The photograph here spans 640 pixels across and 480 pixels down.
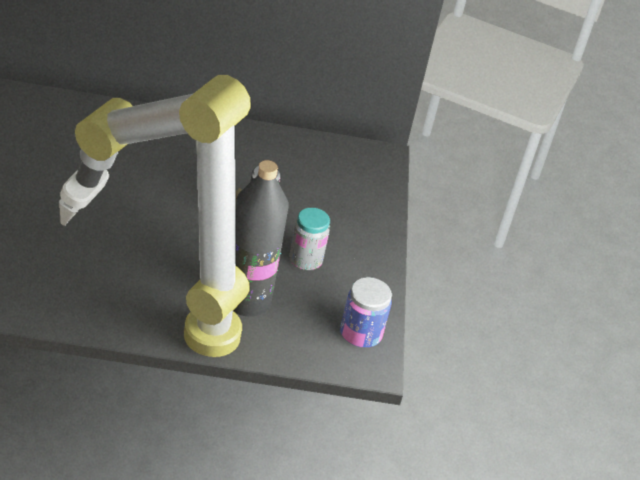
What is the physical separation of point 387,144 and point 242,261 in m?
0.630

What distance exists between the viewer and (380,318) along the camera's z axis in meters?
2.125

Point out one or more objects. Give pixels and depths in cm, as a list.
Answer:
- bottle (259, 237): 205.7 cm

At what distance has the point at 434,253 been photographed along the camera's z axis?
360.9cm

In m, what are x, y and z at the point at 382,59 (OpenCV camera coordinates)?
(0.133, -0.385, 2.624)

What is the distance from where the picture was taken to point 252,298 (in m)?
2.156

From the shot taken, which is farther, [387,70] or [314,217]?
[387,70]

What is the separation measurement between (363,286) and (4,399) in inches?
48.71

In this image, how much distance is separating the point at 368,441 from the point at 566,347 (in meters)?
0.690

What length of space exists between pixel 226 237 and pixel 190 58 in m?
0.809

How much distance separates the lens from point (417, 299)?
3.457 m

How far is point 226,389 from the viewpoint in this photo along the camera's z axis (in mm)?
3114

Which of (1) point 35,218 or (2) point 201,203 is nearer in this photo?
(2) point 201,203

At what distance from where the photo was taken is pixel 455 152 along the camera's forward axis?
398.2 cm

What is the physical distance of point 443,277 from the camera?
3.539 m

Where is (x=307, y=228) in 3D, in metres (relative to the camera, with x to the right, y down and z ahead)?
(-0.023, -0.021, 2.224)

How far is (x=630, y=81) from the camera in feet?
14.598

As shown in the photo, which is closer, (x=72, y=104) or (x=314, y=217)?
(x=314, y=217)
